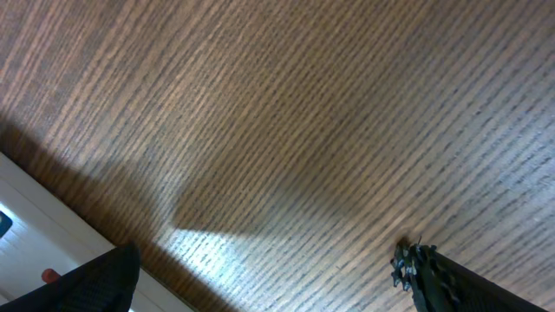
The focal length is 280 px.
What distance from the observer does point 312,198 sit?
0.332 feet

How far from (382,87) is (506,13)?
0.129ft

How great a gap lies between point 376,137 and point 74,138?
0.115 m

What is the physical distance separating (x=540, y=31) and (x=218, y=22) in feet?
0.319

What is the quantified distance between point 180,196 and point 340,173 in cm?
6.1

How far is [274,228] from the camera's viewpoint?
106mm

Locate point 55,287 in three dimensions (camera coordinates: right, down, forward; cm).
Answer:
(-5.0, 3.0, 6.3)

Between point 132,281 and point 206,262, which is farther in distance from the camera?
point 206,262

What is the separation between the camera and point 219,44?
0.095 metres

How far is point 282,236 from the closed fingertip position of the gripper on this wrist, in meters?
0.012

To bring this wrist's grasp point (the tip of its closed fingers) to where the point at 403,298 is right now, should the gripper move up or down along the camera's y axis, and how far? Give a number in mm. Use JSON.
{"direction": "down", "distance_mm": 18}

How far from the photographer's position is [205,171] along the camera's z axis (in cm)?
10.5

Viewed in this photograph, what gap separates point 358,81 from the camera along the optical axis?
3.59 inches

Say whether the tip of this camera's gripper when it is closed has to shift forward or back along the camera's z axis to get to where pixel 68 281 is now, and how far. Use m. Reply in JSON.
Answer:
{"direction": "back", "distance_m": 0.029}

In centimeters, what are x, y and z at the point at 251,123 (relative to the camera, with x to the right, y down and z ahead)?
(-0.8, -1.1, 9.9)

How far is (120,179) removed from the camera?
111mm

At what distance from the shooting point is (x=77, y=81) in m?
0.106

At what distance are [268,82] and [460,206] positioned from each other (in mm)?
77

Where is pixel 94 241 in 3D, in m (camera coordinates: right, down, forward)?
(-0.072, 0.034, 0.111)

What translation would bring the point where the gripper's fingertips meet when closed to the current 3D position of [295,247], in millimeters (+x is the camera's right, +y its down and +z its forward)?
(8, 0, 11)

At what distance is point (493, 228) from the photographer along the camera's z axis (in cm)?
9.4

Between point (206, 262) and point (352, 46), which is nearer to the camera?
point (352, 46)

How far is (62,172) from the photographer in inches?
4.52

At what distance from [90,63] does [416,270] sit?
136 millimetres
